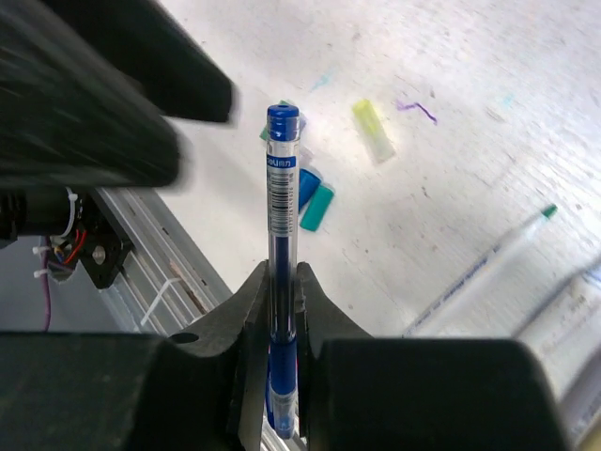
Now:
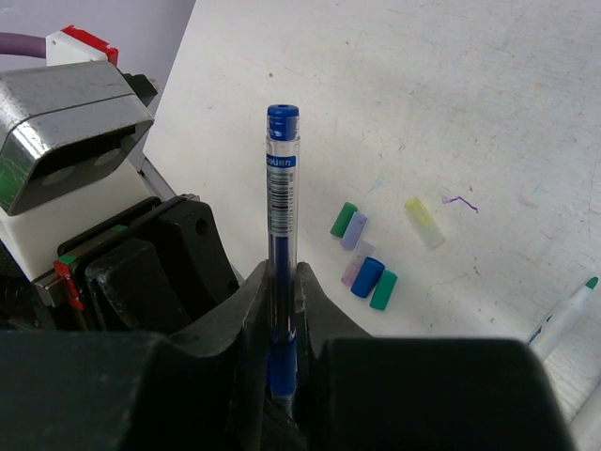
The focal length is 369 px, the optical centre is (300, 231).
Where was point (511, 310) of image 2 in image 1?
[456, 238]
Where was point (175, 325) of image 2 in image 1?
moved
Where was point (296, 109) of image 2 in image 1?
moved
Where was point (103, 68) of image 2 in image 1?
out of view
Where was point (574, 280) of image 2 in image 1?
[529, 207]
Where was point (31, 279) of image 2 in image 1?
out of view
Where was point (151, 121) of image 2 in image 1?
moved
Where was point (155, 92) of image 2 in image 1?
moved
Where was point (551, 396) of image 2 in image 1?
on the gripper
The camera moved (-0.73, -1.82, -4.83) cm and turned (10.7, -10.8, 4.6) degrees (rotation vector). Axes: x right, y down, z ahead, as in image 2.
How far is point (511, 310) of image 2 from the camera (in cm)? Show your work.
Same point in image 1: (456, 238)
Lens distortion: small
Corrected for the turn = (456, 238) rotated by (-10.7, 10.8, -4.6) degrees = (554, 295)
Disparity in x = 554 - 511 = 43 px
Pixels from centre = 554 - 300 = 254 px
Depth = (focal length · move right - pixels from centre · move ahead) / disparity = (369 · (-0.73) - 254 · (-4.83)) / 43 = (-269.37 - (-1226.82)) / 43 = 957.45 / 43 = 22.3 cm
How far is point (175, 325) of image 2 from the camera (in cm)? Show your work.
Same point in image 1: it moved, so can't triangulate
Depth ≈ 14.1 cm
